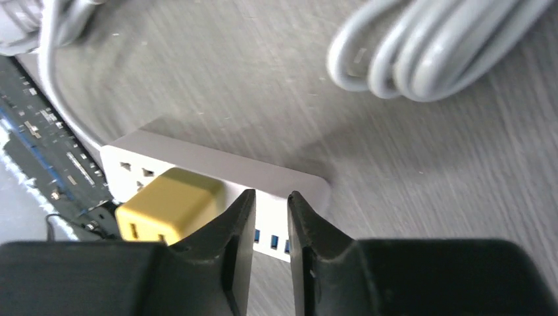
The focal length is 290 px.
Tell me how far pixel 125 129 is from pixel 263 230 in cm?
13.9

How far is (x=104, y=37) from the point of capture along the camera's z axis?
0.191 metres

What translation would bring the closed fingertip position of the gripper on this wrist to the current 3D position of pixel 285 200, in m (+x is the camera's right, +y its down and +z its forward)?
(0.008, 0.004, 0.010)

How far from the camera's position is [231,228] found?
93 millimetres

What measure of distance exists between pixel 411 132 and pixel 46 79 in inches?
8.92

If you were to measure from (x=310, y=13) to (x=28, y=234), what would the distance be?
1.470 feet

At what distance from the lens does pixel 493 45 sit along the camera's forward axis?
105 mm

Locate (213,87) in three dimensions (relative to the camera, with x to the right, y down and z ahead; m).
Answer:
(-0.039, -0.047, 0.178)

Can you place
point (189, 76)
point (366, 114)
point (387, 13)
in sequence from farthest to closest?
point (189, 76) → point (366, 114) → point (387, 13)

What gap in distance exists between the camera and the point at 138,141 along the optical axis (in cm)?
20.1

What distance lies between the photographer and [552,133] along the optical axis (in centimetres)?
12.7

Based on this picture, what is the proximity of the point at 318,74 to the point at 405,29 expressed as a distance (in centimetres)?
5.4

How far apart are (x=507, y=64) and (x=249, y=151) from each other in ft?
0.464

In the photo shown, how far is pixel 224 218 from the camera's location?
0.101 m

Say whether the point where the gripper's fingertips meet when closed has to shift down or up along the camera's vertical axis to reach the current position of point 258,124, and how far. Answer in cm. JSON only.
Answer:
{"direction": "up", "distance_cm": 4.1}

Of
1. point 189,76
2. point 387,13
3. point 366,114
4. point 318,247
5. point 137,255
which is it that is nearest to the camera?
point 137,255

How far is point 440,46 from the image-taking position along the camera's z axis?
0.101m

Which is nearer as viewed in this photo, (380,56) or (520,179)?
(380,56)

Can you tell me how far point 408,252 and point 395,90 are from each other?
10.9cm

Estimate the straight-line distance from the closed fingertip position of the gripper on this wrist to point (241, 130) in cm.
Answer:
5.7

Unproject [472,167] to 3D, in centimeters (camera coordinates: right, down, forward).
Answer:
(10.2, 0.3, 14.6)

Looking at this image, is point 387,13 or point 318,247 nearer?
point 318,247

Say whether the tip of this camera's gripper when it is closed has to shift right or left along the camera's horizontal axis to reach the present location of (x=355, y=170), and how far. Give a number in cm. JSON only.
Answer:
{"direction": "right", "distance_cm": 5.1}

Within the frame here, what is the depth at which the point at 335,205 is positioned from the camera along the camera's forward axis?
187 mm

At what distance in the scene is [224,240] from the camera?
8.2 centimetres

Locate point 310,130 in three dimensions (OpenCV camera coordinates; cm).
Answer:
(2.1, -1.8, 16.9)

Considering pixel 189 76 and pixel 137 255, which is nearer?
pixel 137 255
